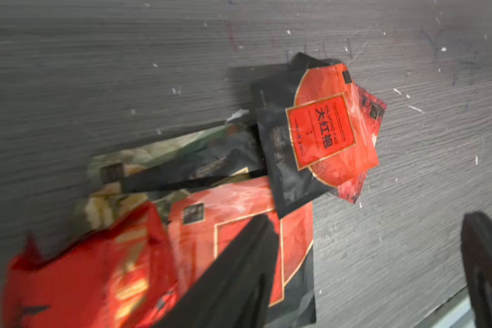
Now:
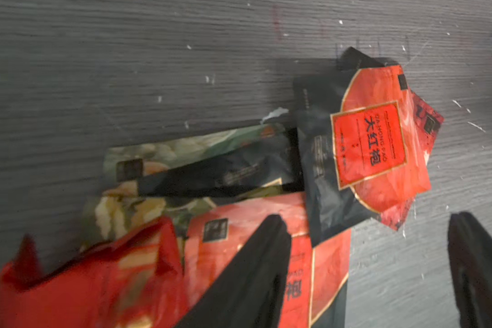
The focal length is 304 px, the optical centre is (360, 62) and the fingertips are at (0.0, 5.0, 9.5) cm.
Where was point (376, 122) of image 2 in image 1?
[326, 112]
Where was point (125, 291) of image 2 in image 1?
[123, 259]
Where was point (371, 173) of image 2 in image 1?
[325, 154]
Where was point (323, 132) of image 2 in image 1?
[280, 124]
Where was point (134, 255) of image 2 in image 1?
[128, 232]
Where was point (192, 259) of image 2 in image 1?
[175, 240]
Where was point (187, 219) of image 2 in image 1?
[168, 207]
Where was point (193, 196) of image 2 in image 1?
[171, 189]
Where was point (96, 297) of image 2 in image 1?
[100, 267]
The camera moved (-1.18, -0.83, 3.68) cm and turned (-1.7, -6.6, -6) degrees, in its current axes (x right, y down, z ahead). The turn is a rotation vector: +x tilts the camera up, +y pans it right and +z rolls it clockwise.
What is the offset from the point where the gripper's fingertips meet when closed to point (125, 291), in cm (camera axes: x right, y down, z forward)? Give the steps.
In image 1: (123, 259)
Lens distortion: small
Without the rotation = (123, 259) rotated by (1.7, 6.6, 6) degrees = (162, 210)
Shift in y = 210 - 291 = -81 px
Pixels from centre = 210 - 62 = 148 px
Depth = (focal length × move down - pixels from centre × move ahead) / shift = (304 × (-0.83) - 148 × 3.68) / (-81) = (-252.32 - 544.64) / (-81) = -796.96 / (-81) = 9.8 cm
Right of the camera ≈ -7.6 cm
Down from the camera ≈ 7.0 cm
From the fingertips = (right, down, depth) - fingertips = (-7.6, 7.0, 9.8) - (0.0, 5.0, 9.5) = (-7.6, 2.0, 0.3) cm
If I closed now, would that point be between the fingertips? no
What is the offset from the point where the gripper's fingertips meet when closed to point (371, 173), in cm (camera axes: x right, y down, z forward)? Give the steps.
In image 1: (325, 154)
Lens distortion: small
Without the rotation = (325, 154) rotated by (1.7, 6.6, 6) degrees = (351, 141)
Shift in y = 141 - 173 = -32 px
Pixels from centre = 141 - 62 = 79 px
Depth = (focal length × move down - pixels from centre × move ahead) / shift = (304 × (-0.83) - 79 × 3.68) / (-32) = (-252.32 - 290.72) / (-32) = -543.04 / (-32) = 17.0 cm
Right of the camera ≈ 0.6 cm
Down from the camera ≈ 5.8 cm
From the fingertips = (right, down, depth) - fingertips = (0.6, 5.8, 17.0) - (0.0, 5.0, 9.5) = (0.6, 0.8, 7.5) cm
If I closed now, would that point be between the fingertips? no
